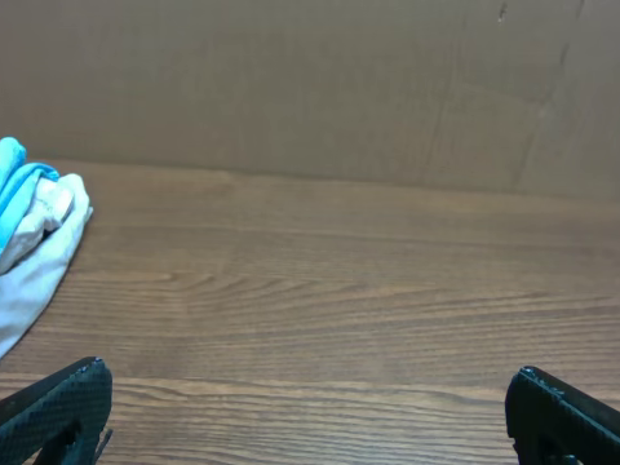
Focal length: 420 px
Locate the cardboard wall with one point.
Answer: column 311, row 89
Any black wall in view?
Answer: no
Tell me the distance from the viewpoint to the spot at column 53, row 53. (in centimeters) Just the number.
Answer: 52.9
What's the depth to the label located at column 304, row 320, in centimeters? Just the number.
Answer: can't see any label
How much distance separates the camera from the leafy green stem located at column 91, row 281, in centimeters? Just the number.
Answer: not found
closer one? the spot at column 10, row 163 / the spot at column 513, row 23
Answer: spot at column 10, row 163
